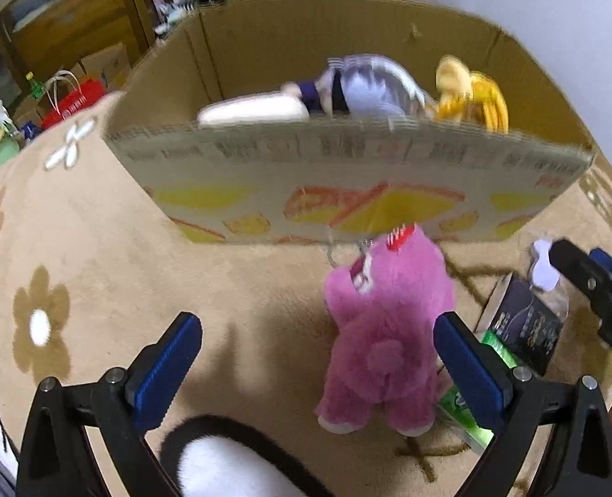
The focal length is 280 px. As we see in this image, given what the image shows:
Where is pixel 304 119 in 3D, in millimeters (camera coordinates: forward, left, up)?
(84, 1, 41)

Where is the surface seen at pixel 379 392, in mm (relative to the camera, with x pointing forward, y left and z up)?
(113, -33, -66)

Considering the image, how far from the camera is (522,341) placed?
0.131 metres

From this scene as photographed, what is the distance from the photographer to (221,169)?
0.109m

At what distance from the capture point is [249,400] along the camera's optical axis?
0.492ft

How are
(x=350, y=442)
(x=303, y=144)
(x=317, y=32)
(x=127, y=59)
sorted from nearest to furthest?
1. (x=303, y=144)
2. (x=350, y=442)
3. (x=317, y=32)
4. (x=127, y=59)

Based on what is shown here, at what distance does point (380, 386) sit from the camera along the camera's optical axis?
11.3cm

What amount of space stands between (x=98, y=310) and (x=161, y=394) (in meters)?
0.150

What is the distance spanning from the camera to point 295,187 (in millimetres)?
122

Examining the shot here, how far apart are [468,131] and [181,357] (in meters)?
0.130

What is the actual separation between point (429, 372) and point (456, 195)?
8.9 cm

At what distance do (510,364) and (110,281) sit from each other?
279 millimetres

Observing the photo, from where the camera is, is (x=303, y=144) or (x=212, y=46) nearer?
(x=303, y=144)

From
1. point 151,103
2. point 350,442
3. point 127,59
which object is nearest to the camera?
point 151,103

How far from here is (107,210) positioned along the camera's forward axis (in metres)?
0.199

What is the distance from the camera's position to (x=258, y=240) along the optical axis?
0.179 meters

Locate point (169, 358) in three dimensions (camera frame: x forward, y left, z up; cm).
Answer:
(7.9, 4.5, -3.6)

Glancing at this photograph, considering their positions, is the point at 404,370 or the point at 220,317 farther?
the point at 220,317

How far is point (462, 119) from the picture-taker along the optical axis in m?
0.136

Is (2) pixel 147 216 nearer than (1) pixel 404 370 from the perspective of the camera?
No

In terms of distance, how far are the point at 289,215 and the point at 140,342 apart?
13.3 cm

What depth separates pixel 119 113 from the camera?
0.095 m

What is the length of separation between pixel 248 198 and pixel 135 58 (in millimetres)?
1306
